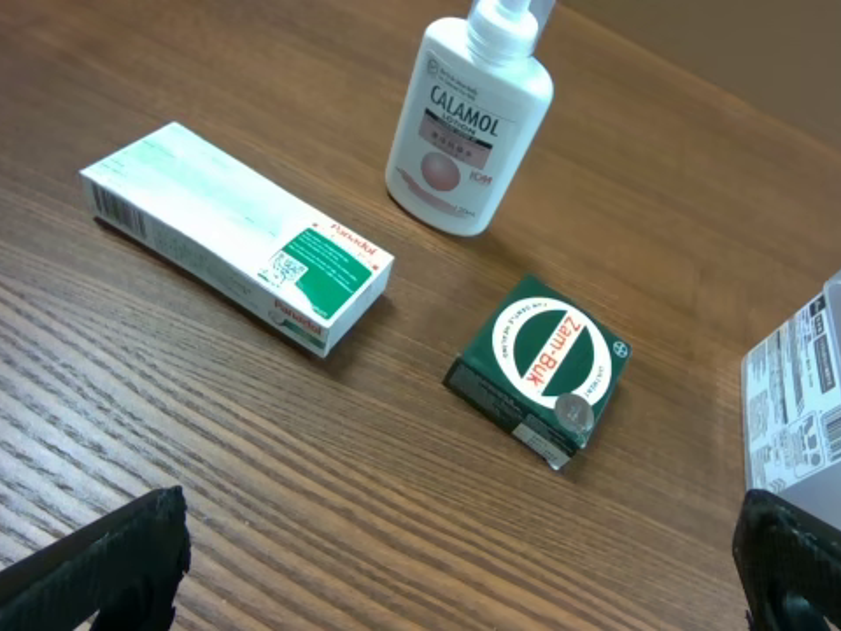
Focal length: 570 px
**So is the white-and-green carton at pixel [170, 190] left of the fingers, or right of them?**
Left.

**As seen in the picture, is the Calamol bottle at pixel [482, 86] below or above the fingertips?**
Above.

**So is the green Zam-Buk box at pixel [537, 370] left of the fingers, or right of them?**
Right.

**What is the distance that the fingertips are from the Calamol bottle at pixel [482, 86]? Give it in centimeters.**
19.4 centimeters.

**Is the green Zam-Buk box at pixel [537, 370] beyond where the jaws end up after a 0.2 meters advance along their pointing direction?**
No.

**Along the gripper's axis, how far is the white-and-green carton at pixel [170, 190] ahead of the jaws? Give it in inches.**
6.3 inches.

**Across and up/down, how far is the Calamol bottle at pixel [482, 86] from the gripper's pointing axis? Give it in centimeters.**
0.7 centimeters to the right, then 5.4 centimeters up.

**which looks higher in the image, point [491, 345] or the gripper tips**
Point [491, 345].

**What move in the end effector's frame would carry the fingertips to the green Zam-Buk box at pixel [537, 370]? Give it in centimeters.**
3.0 centimeters to the right, then 5.4 centimeters down, then 13.5 centimeters forward.

